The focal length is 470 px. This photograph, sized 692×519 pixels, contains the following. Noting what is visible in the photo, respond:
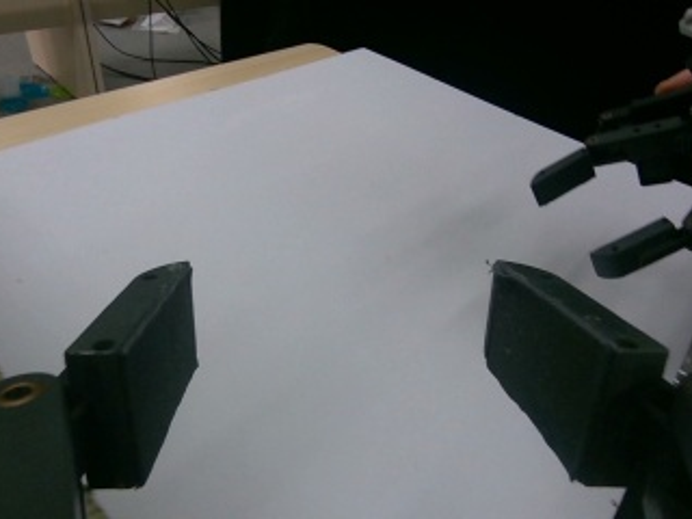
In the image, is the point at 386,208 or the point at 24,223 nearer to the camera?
the point at 24,223

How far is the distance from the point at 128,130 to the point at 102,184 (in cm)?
9.4

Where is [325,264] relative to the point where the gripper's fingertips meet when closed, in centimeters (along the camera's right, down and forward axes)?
(-1.6, -0.3, 23.9)

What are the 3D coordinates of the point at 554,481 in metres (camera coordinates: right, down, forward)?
(0.113, 0.121, 0.264)

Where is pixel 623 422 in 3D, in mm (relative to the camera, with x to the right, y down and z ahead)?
(41, 24, 73)

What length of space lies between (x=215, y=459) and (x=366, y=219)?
23.6cm

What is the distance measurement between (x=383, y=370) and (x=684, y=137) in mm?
224

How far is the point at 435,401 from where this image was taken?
0.936 ft

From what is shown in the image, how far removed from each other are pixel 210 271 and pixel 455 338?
0.175 metres

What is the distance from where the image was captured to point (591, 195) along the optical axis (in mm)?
508

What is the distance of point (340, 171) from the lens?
454 millimetres

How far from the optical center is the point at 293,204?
401 mm

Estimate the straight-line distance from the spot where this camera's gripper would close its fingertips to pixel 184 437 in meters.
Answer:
0.170

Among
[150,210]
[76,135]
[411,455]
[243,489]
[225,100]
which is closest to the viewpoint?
[243,489]

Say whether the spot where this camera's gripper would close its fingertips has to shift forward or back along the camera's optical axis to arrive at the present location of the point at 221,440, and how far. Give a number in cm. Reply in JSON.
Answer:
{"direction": "forward", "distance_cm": 12.6}

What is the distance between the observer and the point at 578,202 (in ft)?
1.618

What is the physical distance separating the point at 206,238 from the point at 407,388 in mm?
181

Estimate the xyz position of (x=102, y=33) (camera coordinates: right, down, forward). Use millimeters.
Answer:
(-1199, -1117, 2205)

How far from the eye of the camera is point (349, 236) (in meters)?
0.383

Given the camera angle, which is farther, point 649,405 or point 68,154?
point 68,154

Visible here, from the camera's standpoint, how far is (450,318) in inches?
13.36

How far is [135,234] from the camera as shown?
336mm

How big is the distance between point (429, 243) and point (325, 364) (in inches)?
6.21

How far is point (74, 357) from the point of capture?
0.064 metres

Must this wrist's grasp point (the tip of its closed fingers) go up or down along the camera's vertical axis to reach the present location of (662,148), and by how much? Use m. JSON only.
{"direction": "up", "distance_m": 0.075}

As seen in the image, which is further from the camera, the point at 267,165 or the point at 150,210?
the point at 267,165

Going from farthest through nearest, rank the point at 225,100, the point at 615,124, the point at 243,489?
the point at 225,100, the point at 615,124, the point at 243,489
